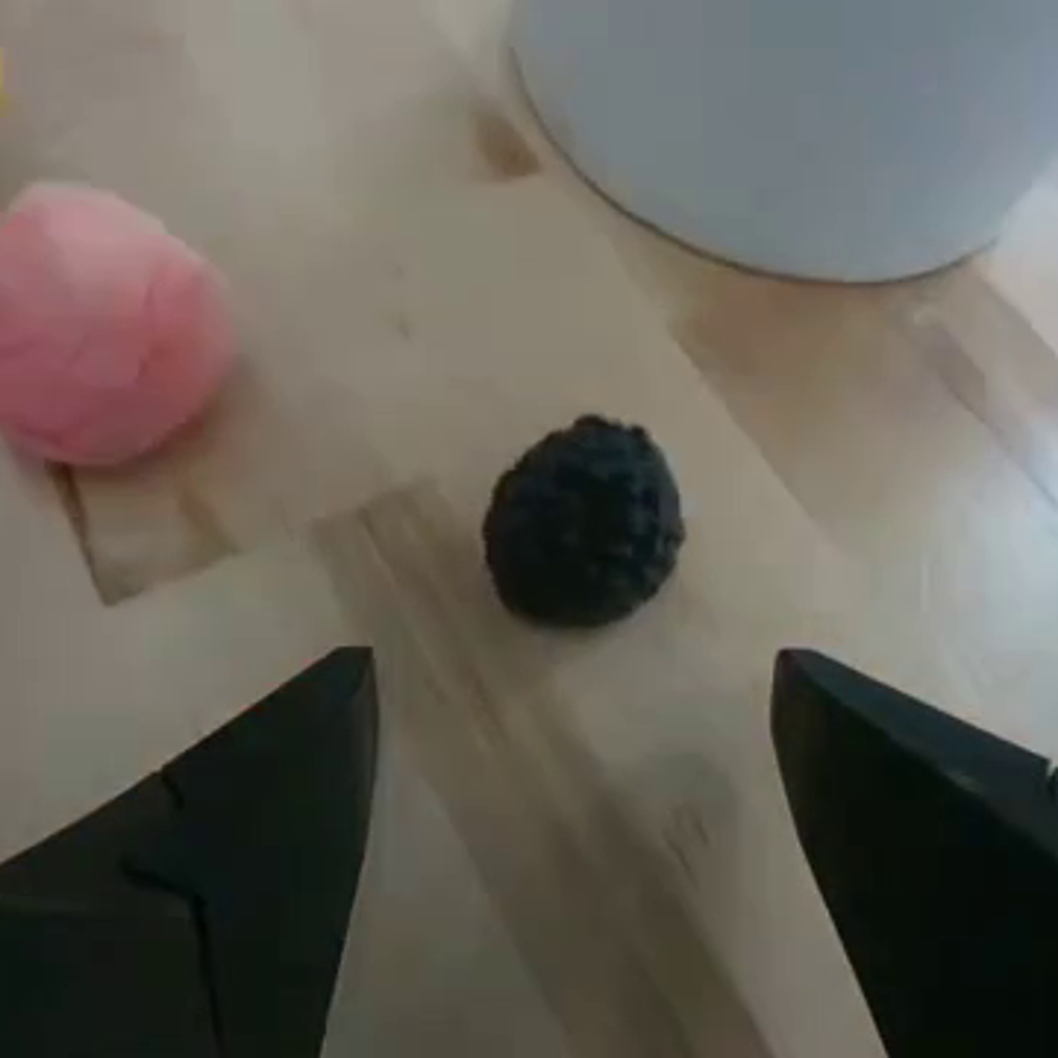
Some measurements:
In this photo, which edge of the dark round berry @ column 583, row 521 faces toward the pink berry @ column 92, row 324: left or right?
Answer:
left
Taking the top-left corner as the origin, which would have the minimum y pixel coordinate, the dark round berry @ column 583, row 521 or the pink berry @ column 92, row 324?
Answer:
the pink berry
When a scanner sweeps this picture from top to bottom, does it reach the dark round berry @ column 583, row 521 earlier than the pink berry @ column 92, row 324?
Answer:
no
